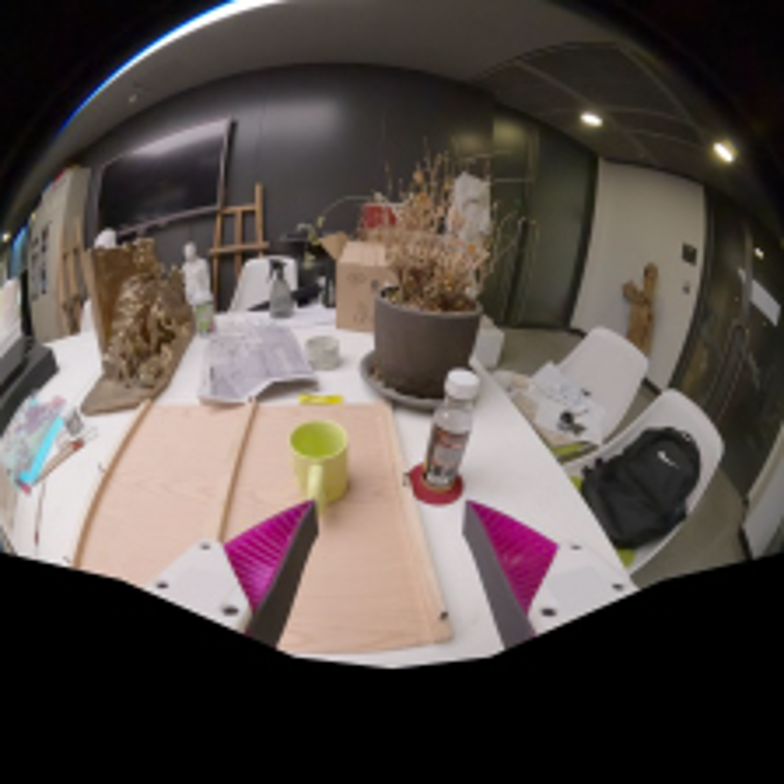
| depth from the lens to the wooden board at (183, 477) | 39.8 centimeters |
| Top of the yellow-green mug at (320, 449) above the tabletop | 9.5 centimeters |
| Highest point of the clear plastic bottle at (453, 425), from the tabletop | 18.8 centimeters |
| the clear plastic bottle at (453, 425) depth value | 38.8 centimeters |
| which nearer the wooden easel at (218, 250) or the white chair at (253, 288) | The white chair |
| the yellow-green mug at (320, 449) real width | 6.3 centimeters |
